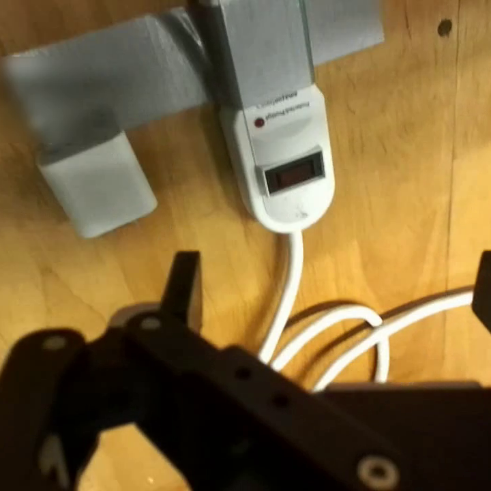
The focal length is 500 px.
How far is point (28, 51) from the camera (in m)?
0.222
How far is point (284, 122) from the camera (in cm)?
24.8
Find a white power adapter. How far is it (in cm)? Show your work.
Pixel: (104, 187)
Endpoints: (57, 201), (139, 164)
Span in the image = sqrt((139 - 57)**2 + (201 - 164)**2) = 90 px
Real span ~ 4.1 cm
Depth = focal length * real span / span in the image = 500 * 4.1 / 90 = 22.8 cm
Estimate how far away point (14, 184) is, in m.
0.246
